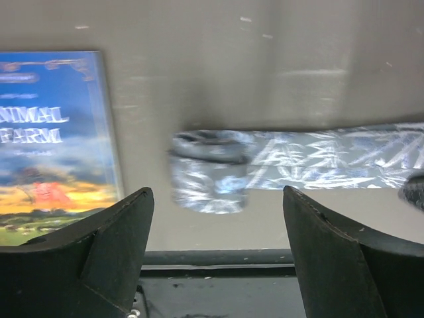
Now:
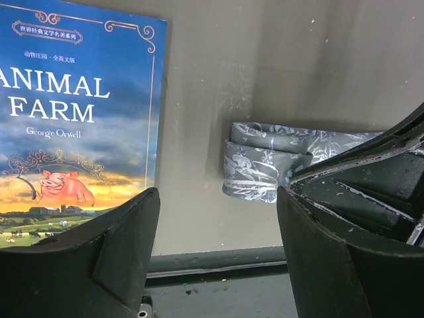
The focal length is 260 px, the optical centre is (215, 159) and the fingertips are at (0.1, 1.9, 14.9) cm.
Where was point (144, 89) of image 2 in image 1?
[88, 112]
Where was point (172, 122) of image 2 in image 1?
[124, 137]
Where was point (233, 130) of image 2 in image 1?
[172, 140]
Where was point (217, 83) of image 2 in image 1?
[157, 97]
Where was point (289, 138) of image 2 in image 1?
[217, 148]
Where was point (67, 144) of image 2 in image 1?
[44, 161]
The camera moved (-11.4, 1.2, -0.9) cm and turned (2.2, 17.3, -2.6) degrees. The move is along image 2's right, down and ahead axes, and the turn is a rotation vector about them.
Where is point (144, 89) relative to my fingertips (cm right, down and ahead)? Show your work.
In image 1: (88, 112)
Lens distortion: small
Without the rotation = (88, 112) rotated by (-2.2, -17.3, 2.6) degrees = (-26, 104)
Parallax in x = -26 − 144 = -170 px
Pixels from centre = -26 − 215 = -241 px
Depth = (focal length × move right − pixels from centre × move ahead) / parallax = (260 × (-11.4) − (-241) × (-0.9)) / (-170) = (-2964 − 216.9) / (-170) = -3180.9 / (-170) = 18.7 cm
Right of the camera = (x − centre x) × depth / focal length = (144 − 215) × 18.7 / 260 = -5.1 cm
Down from the camera = (y − centre y) × depth / focal length = (89 − 159) × 18.7 / 260 = -5.0 cm
Offset = (right, down, depth) − fingertips = (-5.1, -5.0, 18.7) − (0.1, 1.9, 14.9) = (-5.2, -6.9, 3.8) cm
Between the fingers? no
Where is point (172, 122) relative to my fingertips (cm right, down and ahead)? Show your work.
In image 1: (124, 137)
Lens distortion: small
Without the rotation = (124, 137) rotated by (-2.2, -17.3, 2.6) degrees = (24, 137)
Parallax in x = 24 − 172 = -148 px
Pixels from centre = 24 − 215 = -191 px
Depth = (focal length × move right − pixels from centre × move ahead) / parallax = (260 × (-11.4) − (-191) × (-0.9)) / (-148) = (-2964 − 171.9) / (-148) = -3135.9 / (-148) = 21.2 cm
Right of the camera = (x − centre x) × depth / focal length = (172 − 215) × 21.2 / 260 = -3.5 cm
Down from the camera = (y − centre y) × depth / focal length = (122 − 159) × 21.2 / 260 = -3.0 cm
Offset = (right, down, depth) − fingertips = (-3.5, -3.0, 21.2) − (0.1, 1.9, 14.9) = (-3.6, -4.9, 6.3) cm
Between the fingers? no
